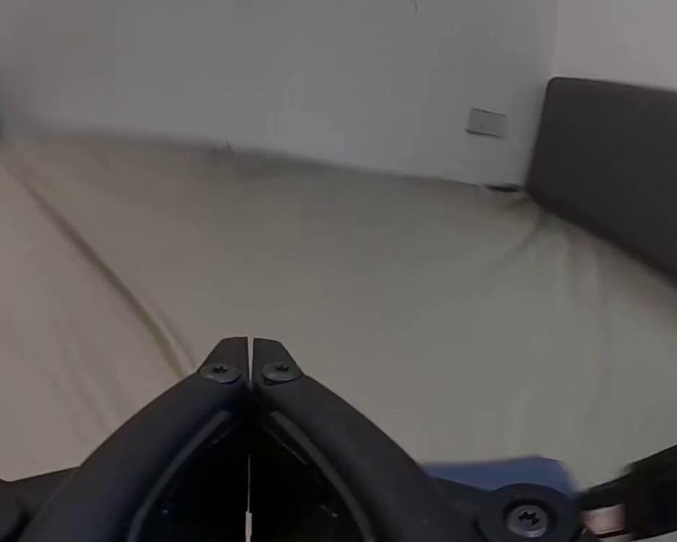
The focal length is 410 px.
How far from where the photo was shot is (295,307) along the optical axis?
57.6 centimetres

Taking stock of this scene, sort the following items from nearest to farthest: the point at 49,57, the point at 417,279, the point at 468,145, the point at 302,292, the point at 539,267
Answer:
the point at 302,292 < the point at 417,279 < the point at 539,267 < the point at 49,57 < the point at 468,145

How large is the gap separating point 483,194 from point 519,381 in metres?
1.046

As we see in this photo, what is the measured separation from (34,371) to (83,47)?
1318 mm

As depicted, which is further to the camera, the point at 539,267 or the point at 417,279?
the point at 539,267

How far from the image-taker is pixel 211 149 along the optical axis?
50.56 inches

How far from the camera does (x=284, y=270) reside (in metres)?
0.662

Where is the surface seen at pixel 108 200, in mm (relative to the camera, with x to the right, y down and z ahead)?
(-466, -126, 733)

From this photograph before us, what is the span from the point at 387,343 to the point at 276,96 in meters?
1.090

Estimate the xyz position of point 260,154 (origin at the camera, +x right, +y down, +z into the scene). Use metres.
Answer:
(-0.266, -0.397, 1.350)

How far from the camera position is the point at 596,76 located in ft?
4.171

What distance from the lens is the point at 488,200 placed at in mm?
1368

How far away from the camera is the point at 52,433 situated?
28.1 centimetres

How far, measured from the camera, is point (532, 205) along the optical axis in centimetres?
141.9

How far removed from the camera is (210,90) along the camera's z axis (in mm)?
1271

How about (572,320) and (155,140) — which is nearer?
(572,320)

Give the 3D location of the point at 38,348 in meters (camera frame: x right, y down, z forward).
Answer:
(-0.305, 0.103, 0.354)

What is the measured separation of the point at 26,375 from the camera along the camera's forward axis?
1.047 feet

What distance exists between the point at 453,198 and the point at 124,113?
46.74 inches

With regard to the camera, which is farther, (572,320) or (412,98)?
(412,98)

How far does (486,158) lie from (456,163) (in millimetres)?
148

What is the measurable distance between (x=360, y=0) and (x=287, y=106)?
1.560 ft

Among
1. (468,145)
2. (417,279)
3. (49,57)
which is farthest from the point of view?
(468,145)
